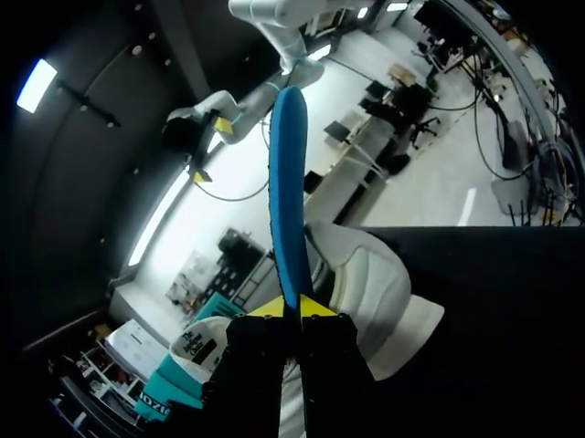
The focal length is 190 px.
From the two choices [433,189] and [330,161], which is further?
[330,161]

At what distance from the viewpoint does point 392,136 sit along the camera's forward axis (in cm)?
329.4

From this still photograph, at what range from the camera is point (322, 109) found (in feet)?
10.34

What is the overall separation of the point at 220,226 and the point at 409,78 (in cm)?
437.9

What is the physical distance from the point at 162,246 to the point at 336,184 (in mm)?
3296

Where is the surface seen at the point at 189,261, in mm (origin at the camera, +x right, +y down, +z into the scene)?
(-1725, 626, 2855)

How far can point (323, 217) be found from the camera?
10.323 feet

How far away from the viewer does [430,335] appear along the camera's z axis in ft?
0.33

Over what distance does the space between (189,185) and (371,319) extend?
3.46 meters

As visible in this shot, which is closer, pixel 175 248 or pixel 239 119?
pixel 239 119

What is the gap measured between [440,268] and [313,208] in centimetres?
300.3

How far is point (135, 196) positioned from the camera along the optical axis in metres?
2.53

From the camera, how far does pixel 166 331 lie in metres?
2.56

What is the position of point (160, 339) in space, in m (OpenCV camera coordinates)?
(-2.255, 1.974, 2.254)

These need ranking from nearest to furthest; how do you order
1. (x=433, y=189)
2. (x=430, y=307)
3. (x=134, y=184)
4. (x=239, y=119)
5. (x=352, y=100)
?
(x=430, y=307), (x=239, y=119), (x=433, y=189), (x=134, y=184), (x=352, y=100)

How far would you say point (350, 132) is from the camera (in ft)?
9.79

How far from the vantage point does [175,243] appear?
290.9cm
